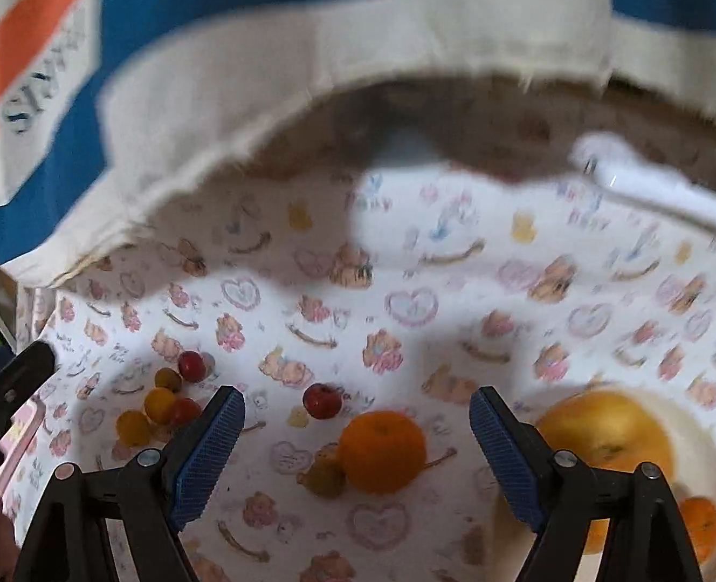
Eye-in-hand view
**Of the large yellow-orange fruit at (608,434) and the spot at (305,498), which lies nearer to the camera?**
large yellow-orange fruit at (608,434)

**camera to the small orange at (383,450) distance pls
Give it in inches. Just the number.**
6.2

**Say the depth of the small greenish fruit at (326,477). Give it in inches. Just the number.**
7.1

**Find the depth of the red tomato at (321,401). Give it in inches. Just the number.**
8.3

